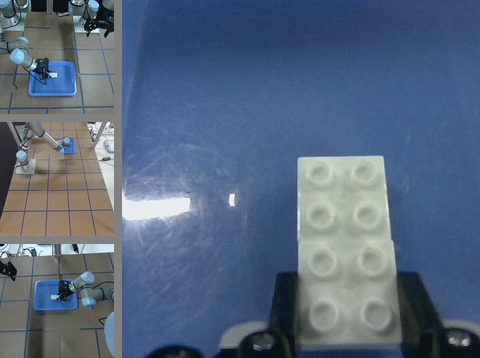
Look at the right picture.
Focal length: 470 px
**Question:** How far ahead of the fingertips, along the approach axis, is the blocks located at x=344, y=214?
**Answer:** 5 millimetres

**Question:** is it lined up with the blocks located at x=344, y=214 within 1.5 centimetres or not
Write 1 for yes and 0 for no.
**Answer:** 0

